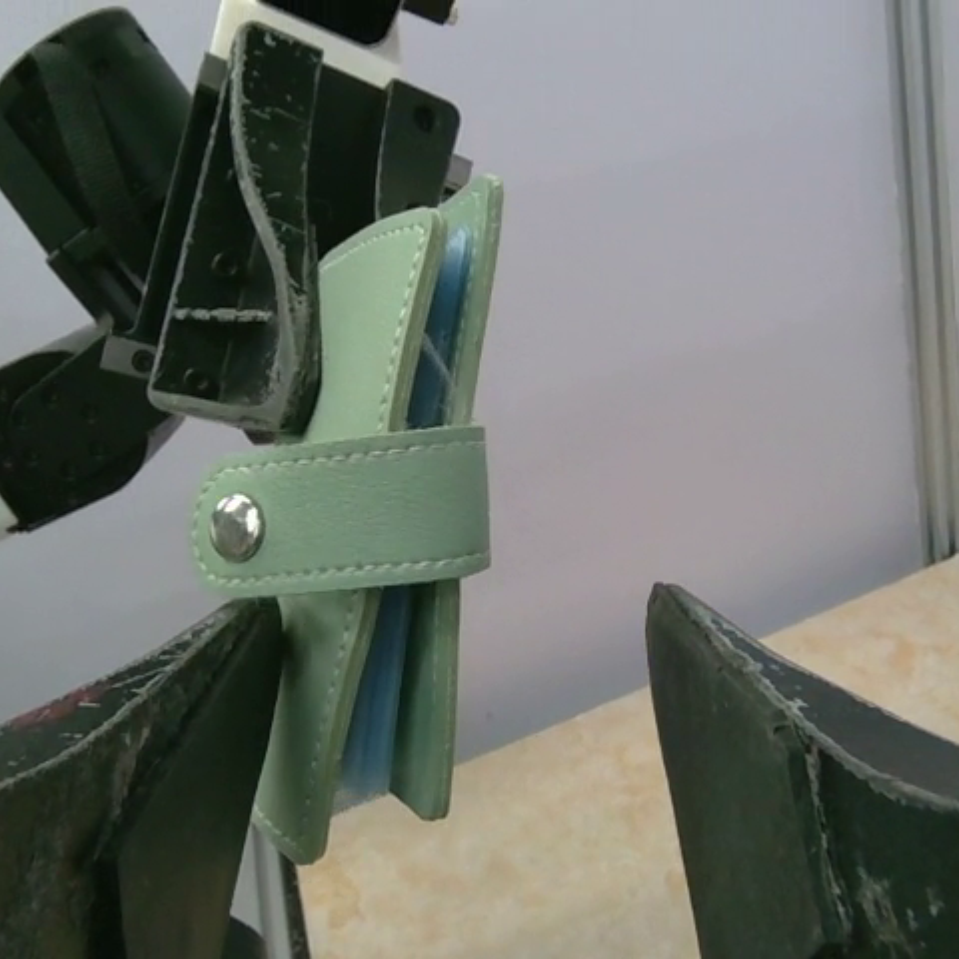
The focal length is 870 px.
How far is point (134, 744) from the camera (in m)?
0.085
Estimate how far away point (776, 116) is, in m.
0.744
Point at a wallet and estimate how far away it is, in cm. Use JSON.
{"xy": [366, 490], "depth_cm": 12.9}
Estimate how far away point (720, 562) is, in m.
0.845
